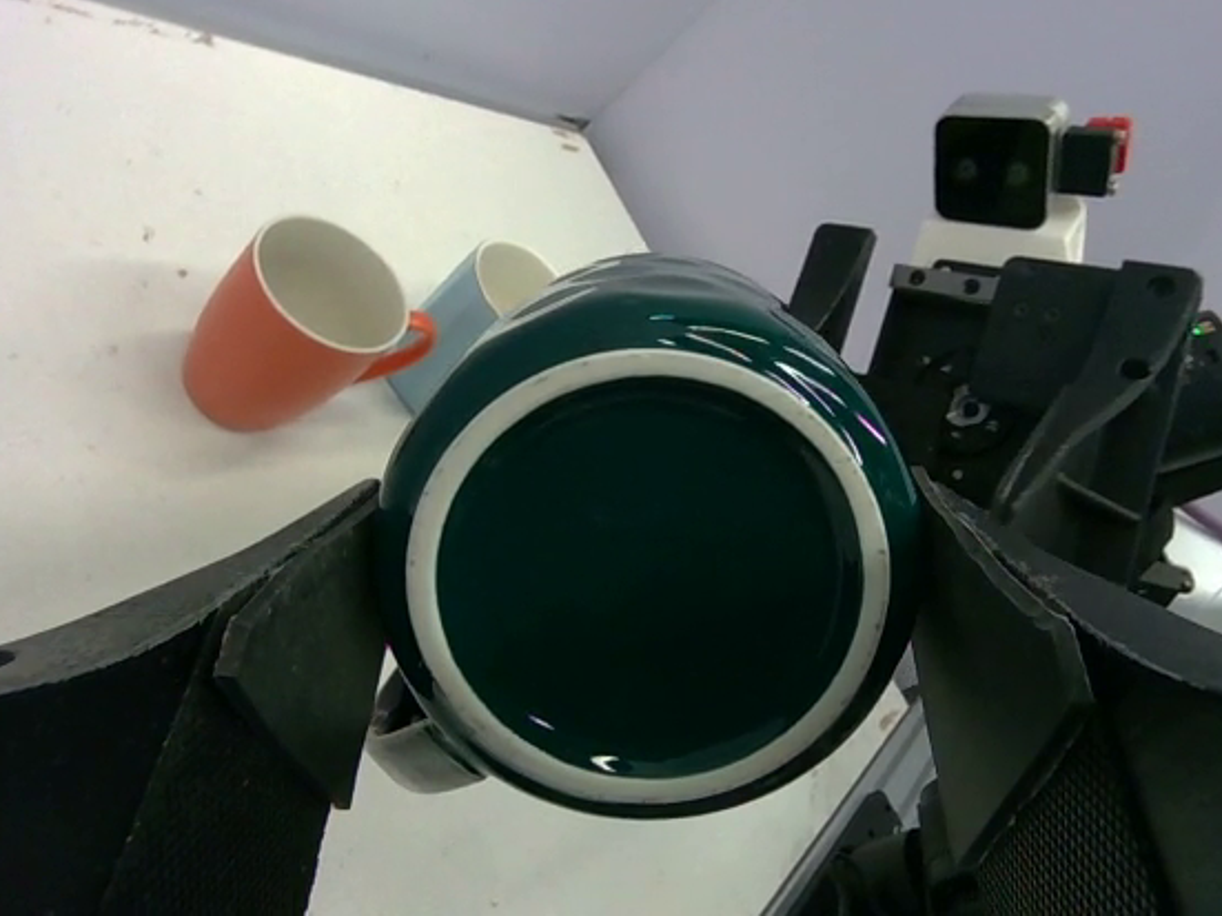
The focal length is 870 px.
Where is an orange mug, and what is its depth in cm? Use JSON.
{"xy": [278, 349], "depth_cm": 40.1}
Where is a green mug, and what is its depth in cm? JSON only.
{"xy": [648, 504], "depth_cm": 11.8}
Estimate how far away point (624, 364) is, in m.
0.113
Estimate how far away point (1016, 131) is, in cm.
29.3
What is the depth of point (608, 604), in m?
0.120
